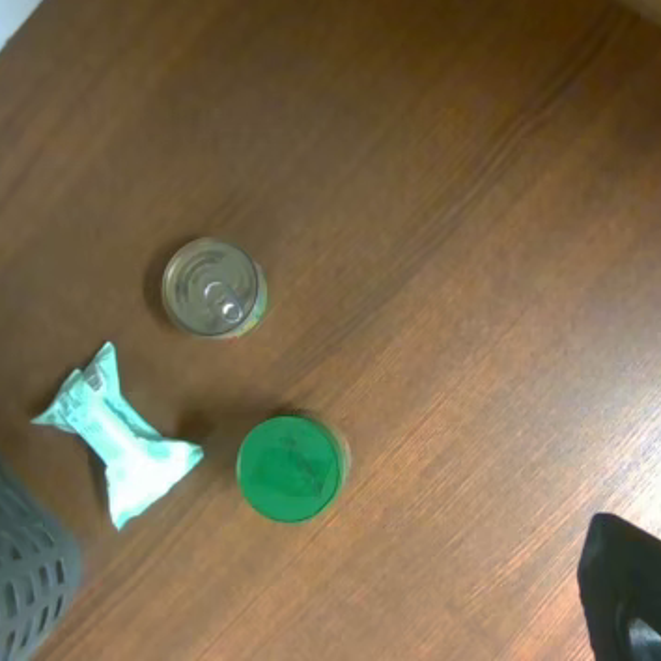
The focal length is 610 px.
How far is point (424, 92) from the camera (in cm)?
47.3
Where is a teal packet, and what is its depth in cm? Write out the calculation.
Location: (146, 458)
Edges: (68, 380), (164, 494)
Span in pixels = √((164 - 68)² + (494 - 380)²) = 149 px
Real span ≈ 11.4 cm
Depth = focal length · real span / span in pixels = 610 · 11.4 / 149 = 46.7 cm
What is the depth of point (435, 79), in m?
0.473
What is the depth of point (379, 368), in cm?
45.5
